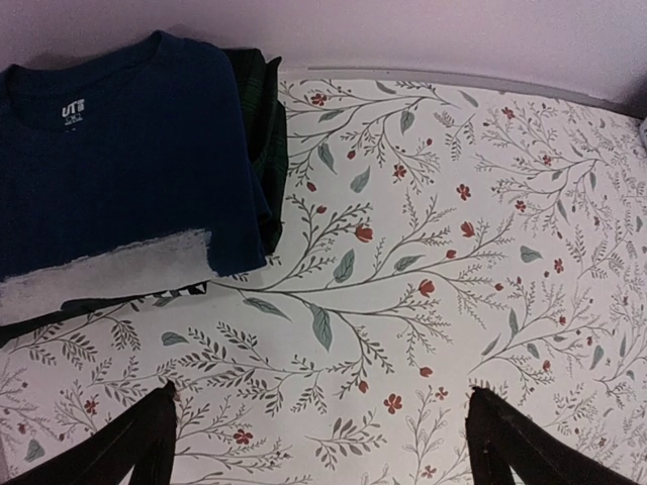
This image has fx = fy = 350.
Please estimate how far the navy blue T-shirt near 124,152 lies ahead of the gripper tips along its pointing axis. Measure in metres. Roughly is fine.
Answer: 0.14 metres from the fingertips.
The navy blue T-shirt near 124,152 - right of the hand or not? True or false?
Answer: False.
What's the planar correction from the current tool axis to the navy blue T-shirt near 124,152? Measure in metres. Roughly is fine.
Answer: Go 0.13 metres left and 0.05 metres up.
